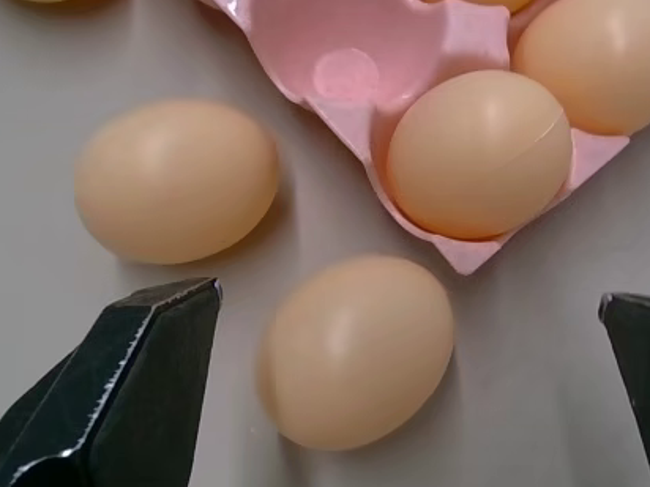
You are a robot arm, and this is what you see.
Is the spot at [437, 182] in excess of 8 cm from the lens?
yes

